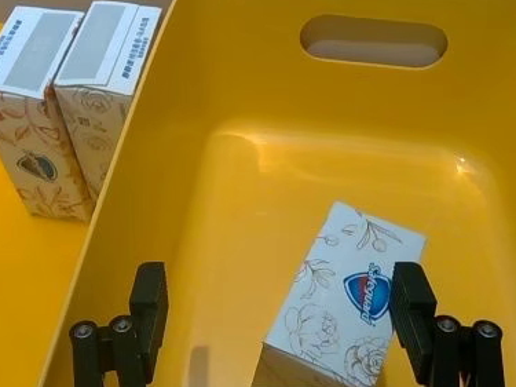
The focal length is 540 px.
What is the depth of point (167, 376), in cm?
25.9
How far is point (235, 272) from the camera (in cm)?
29.3
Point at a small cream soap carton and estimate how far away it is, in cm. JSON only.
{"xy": [11, 90], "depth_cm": 22.7}
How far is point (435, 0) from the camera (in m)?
0.276
